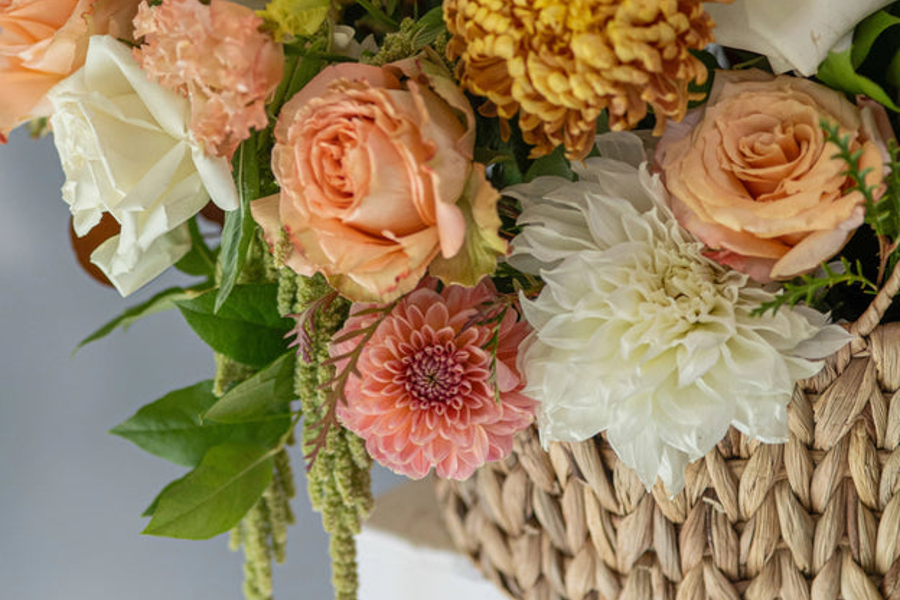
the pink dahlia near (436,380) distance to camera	57.5 cm
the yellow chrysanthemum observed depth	50.8 cm
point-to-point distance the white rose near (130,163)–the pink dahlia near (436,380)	14.0 cm
